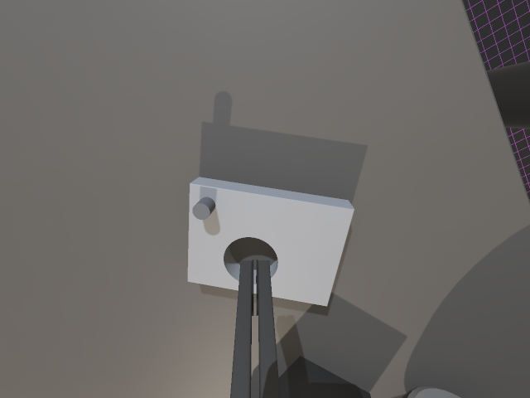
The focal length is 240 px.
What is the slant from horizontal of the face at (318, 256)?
approx. 0°
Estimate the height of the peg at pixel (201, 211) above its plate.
approx. 0.5 inches
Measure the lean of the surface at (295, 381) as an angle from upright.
approx. 0°
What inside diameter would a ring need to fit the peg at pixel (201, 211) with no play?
approx. 0.4 inches
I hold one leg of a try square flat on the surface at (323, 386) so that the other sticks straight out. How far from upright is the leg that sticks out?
approx. 90°
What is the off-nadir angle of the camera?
approx. 20°
